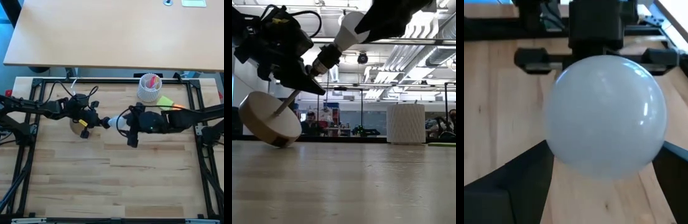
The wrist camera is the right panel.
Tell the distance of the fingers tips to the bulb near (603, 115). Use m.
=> 0.032 meters.
